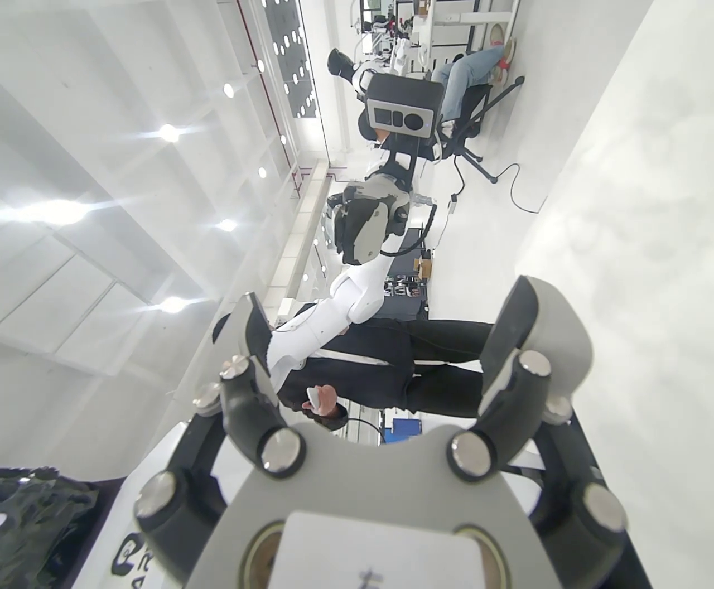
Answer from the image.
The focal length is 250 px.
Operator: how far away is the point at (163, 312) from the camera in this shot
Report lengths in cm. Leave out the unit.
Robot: 344.2
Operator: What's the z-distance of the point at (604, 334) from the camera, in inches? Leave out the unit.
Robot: 12.0
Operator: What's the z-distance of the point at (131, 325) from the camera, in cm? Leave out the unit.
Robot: 315.2
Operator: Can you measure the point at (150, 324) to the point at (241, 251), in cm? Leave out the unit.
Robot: 170.4
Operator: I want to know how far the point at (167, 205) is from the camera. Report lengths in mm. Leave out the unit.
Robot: 3398
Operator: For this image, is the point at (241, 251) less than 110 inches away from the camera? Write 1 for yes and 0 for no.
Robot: 0
